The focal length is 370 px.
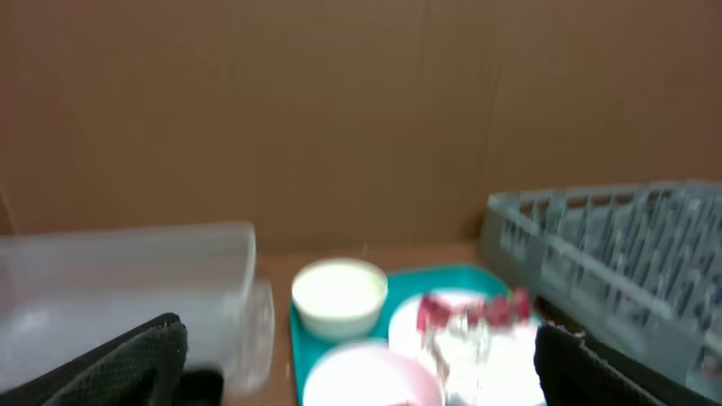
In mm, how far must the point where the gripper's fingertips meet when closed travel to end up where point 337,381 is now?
276

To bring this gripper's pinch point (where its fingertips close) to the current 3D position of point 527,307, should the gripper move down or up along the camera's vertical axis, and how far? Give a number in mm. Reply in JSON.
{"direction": "down", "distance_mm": 79}

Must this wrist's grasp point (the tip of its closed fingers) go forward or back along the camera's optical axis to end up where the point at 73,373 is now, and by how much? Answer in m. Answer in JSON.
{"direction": "back", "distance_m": 0.033}

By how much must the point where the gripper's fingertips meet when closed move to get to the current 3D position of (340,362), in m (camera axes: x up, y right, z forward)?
(-0.117, -0.020, 0.251)

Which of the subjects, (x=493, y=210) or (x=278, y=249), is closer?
(x=493, y=210)

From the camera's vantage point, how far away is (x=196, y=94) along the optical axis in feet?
1.811

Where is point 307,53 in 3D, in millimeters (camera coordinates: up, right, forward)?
(225, -82, 547)

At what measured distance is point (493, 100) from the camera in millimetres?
613

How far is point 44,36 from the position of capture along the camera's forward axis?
0.504 metres

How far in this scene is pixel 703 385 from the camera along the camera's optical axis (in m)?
0.314

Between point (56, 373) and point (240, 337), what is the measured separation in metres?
0.400

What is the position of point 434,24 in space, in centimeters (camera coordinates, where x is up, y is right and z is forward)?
(27.3, 11.0, 55.4)

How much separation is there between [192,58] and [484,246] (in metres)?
0.547

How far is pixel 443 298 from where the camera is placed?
0.487 metres

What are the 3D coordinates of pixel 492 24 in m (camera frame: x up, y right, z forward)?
(0.279, 0.202, 0.565)

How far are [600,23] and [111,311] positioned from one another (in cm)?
84.4

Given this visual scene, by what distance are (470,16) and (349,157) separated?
0.942 feet

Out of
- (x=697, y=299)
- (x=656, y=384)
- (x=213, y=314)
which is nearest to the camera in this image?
(x=656, y=384)

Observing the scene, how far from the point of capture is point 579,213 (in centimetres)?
67.3

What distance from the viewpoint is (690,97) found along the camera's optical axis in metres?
0.662

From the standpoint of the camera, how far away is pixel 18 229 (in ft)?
1.989

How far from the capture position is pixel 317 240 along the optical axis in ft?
2.185

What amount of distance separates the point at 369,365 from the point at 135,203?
485mm

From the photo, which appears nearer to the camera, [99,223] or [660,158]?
[99,223]

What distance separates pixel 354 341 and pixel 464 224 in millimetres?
351

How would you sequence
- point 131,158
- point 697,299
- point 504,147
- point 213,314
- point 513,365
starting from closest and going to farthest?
point 513,365
point 213,314
point 697,299
point 131,158
point 504,147

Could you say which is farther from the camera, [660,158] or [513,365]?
[660,158]
